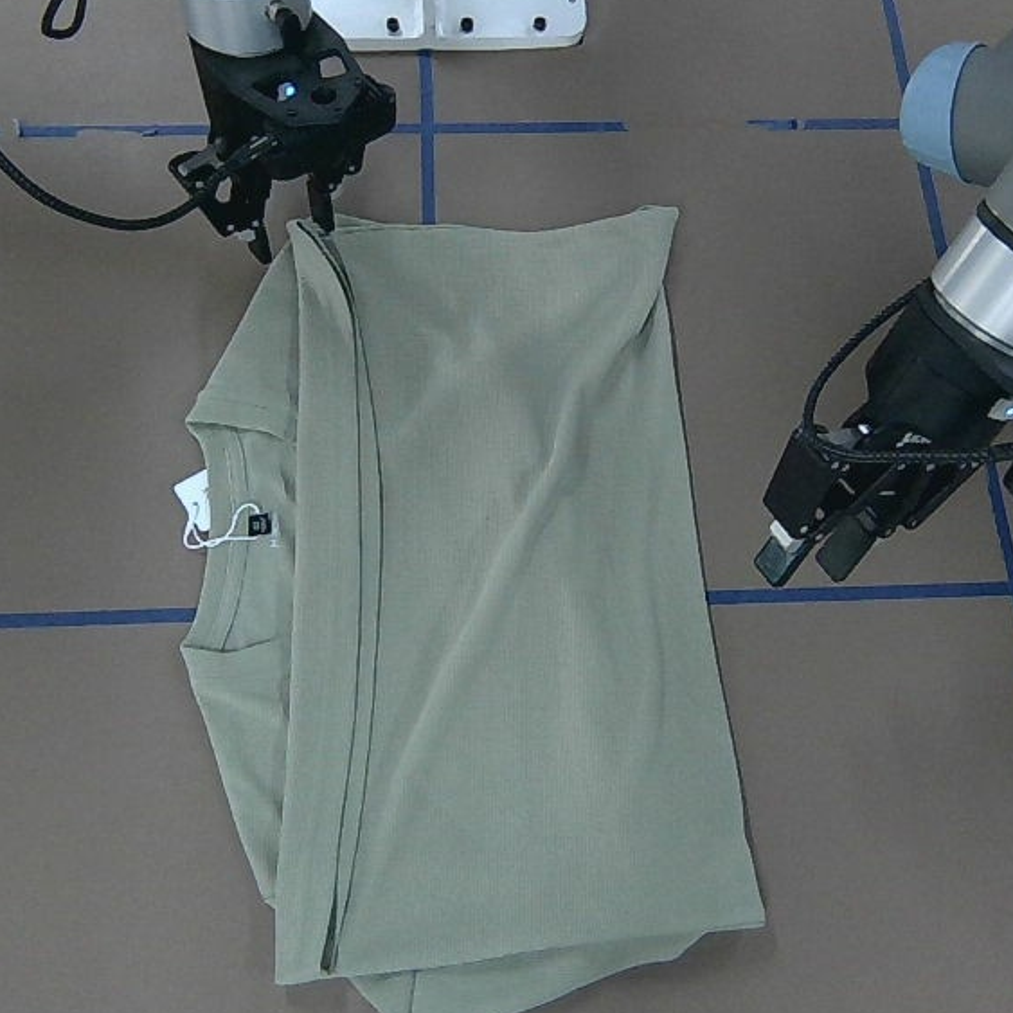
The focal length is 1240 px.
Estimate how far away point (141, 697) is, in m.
0.804
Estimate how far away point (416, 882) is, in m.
0.757
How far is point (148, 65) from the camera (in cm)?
101.6
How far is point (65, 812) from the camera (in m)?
0.773
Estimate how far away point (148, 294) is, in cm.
92.4
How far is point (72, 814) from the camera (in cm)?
77.2
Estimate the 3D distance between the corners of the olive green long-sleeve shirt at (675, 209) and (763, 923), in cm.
50.8
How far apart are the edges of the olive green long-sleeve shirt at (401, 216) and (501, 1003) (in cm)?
54.7
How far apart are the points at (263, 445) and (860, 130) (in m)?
0.545
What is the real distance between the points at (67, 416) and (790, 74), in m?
0.639
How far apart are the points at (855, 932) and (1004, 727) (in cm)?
17.0
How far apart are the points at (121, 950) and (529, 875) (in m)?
0.247
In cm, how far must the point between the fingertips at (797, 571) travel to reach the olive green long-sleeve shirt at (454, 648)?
23.2
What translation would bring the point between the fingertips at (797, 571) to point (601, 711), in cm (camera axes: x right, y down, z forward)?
-10.7, 9.9, 8.6
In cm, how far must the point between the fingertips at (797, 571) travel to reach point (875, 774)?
18.3
